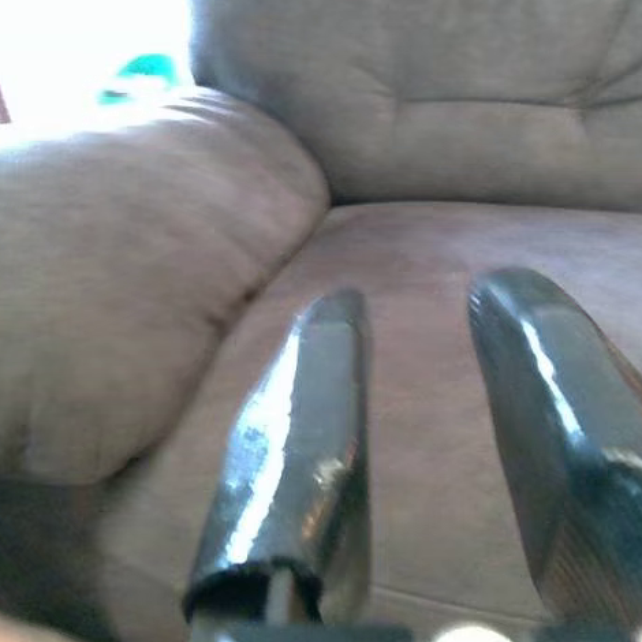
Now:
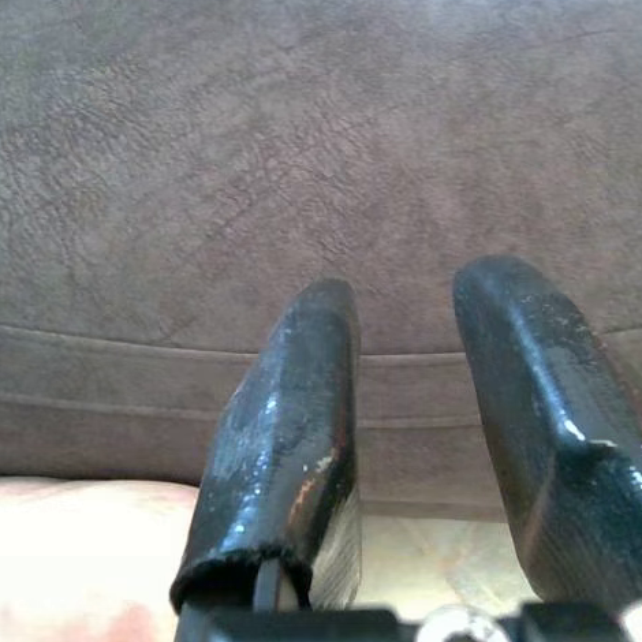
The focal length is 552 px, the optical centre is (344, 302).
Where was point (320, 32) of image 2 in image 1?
hidden
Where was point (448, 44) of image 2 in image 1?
hidden
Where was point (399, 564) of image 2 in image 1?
out of view
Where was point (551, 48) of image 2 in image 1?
out of view
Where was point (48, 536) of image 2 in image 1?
out of view
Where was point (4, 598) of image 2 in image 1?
out of view
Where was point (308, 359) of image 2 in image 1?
on the gripper
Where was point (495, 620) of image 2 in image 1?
on the gripper
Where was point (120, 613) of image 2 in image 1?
out of view
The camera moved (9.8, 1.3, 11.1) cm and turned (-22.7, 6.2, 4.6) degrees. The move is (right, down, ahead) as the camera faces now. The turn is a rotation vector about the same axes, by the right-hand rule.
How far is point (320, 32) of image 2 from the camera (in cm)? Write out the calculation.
Same point in image 1: hidden, so can't triangulate
Depth ≈ 23.7 cm
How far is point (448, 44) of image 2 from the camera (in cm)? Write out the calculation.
Same point in image 1: hidden, so can't triangulate
Depth ≈ 23.4 cm
